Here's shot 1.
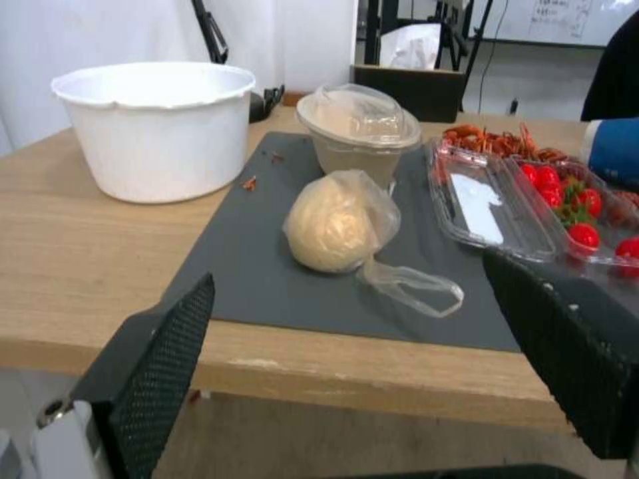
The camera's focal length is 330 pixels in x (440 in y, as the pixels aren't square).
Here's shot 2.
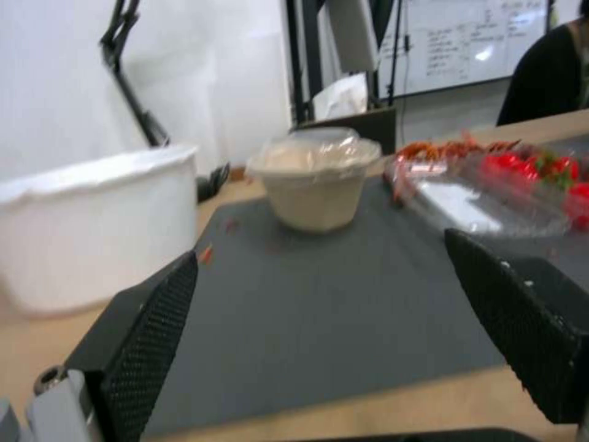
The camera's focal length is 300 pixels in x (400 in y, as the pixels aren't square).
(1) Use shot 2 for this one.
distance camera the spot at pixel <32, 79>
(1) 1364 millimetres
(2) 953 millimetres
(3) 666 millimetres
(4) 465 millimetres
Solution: 3
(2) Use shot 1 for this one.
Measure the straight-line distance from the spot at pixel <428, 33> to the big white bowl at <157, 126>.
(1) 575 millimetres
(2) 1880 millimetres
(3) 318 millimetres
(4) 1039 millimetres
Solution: 1
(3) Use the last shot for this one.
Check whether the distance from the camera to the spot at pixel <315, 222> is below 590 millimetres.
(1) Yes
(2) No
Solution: 1
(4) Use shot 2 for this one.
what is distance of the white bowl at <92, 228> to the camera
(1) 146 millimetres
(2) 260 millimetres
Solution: 2
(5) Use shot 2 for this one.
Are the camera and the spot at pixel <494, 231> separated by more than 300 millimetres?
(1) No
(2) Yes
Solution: 1
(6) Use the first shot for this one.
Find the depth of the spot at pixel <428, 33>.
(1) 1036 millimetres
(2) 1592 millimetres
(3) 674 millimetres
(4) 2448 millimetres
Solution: 3
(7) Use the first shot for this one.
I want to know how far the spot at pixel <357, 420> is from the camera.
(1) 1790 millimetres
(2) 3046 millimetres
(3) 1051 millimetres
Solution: 3
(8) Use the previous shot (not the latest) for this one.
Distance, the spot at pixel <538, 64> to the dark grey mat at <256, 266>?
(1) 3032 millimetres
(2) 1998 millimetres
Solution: 1
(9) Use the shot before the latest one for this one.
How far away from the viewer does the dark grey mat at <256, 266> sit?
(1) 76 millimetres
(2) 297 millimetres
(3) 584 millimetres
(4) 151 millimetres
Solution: 2
